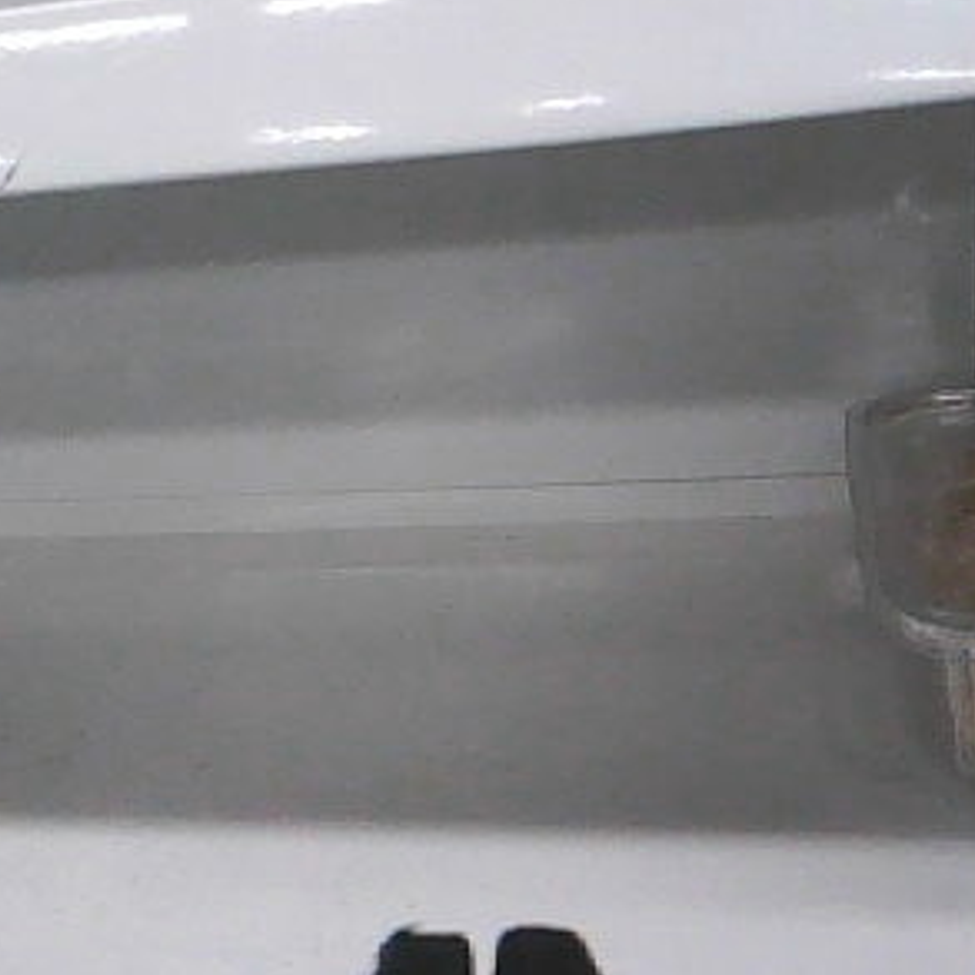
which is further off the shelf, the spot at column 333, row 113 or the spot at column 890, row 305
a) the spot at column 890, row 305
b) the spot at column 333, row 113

b)

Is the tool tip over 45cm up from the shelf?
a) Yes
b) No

b)

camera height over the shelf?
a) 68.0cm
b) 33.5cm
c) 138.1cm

b)

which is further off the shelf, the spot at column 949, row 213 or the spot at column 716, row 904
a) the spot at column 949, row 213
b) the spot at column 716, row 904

a)

